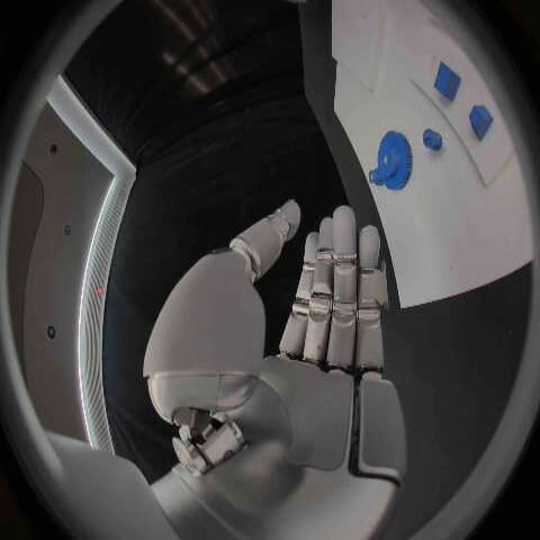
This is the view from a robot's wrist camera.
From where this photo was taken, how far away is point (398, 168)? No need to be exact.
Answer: 5 in
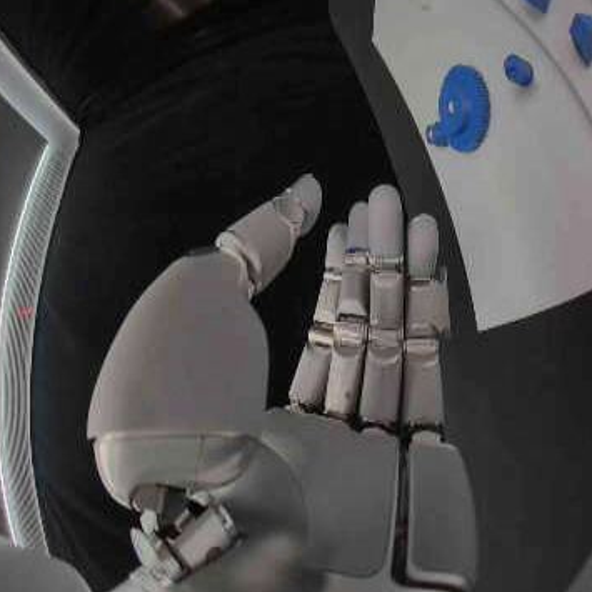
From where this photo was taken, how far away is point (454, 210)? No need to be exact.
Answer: 8 in
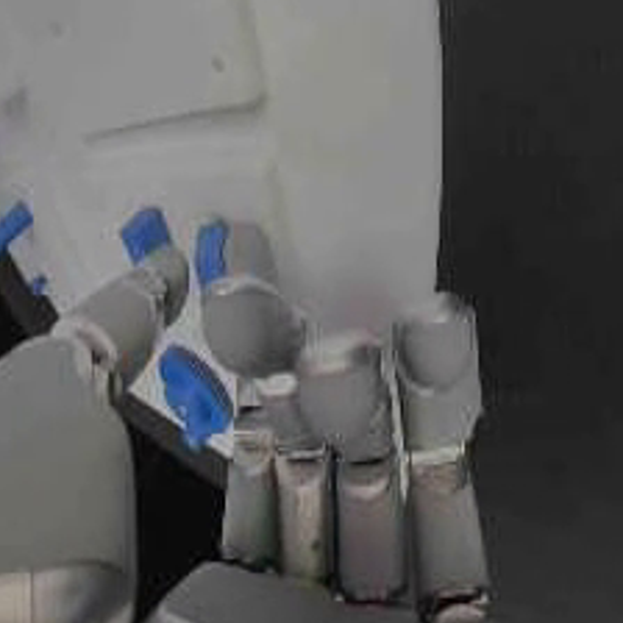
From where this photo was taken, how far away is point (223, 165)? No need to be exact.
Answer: 5 in
